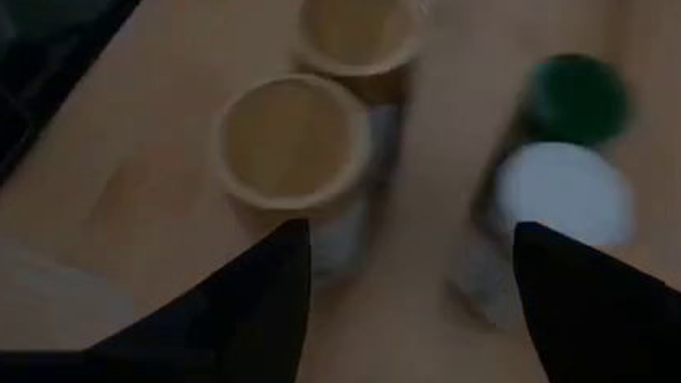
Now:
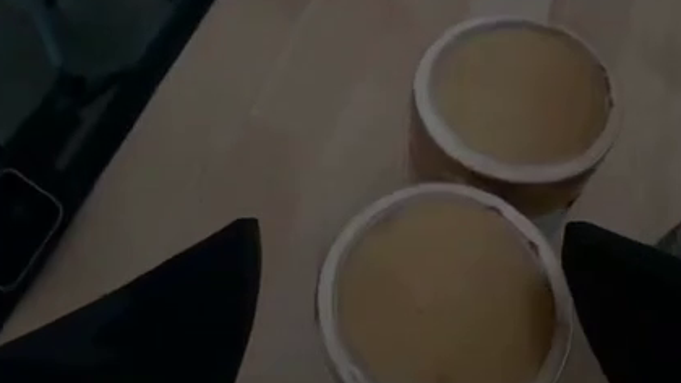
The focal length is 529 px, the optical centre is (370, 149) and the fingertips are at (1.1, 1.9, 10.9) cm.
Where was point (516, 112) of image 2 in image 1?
[354, 34]
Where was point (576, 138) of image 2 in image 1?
[387, 48]
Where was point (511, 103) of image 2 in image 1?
[352, 29]
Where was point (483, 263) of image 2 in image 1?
[315, 117]
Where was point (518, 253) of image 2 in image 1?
[336, 112]
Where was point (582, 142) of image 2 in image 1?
[391, 49]
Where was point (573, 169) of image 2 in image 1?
[383, 68]
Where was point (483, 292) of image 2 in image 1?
[312, 133]
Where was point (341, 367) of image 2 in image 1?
[225, 178]
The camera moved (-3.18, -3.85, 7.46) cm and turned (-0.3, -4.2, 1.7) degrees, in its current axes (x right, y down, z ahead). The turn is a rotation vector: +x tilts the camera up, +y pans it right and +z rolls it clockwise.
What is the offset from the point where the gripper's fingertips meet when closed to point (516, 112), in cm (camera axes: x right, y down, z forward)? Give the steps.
Match in image 1: (354, 34)
Lens distortion: small
With the camera's turn undone = (354, 34) rotated by (0.3, 4.2, -1.7) degrees = (389, 31)
Parallax in x = 389 − 516 = -127 px
Pixels from centre = 389 − 370 = 19 px
Depth = (focal length × move right − pixels from centre × move ahead) / parallax = (529 × (-3.18) − 19 × 7.46) / (-127) = (-1682.22 − 141.74) / (-127) = -1823.96 / (-127) = 14.4 cm
Right of the camera = (x − centre x) × depth / focal length = (516 − 370) × 14.4 / 529 = 4.0 cm
Down from the camera = (y − centre y) × depth / focal length = (112 − 149) × 14.4 / 529 = -1.0 cm
From the fingertips = (right, down, depth) − fingertips = (4.0, -1.0, 14.4) − (1.1, 1.9, 10.9) = (2.9, -2.9, 3.5) cm
Would the fingertips close on that exact spot? no
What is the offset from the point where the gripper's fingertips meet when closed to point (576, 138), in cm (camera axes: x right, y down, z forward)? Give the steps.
Match in image 1: (387, 48)
Lens distortion: small
With the camera's turn undone = (387, 48) rotated by (0.3, 4.2, -1.7) degrees = (423, 44)
Parallax in x = 423 − 576 = -153 px
Pixels from centre = 423 − 370 = 53 px
Depth = (focal length × move right − pixels from centre × move ahead) / parallax = (529 × (-3.18) − 53 × 7.46) / (-153) = (-1682.22 − 395.38) / (-153) = -2077.6 / (-153) = 13.6 cm
Right of the camera = (x − centre x) × depth / focal length = (576 − 370) × 13.6 / 529 = 5.3 cm
Down from the camera = (y − centre y) × depth / focal length = (138 − 149) × 13.6 / 529 = -0.3 cm
From the fingertips = (right, down, depth) − fingertips = (5.3, -0.3, 13.6) − (1.1, 1.9, 10.9) = (4.2, -2.2, 2.7) cm
Would the fingertips close on that exact spot? no
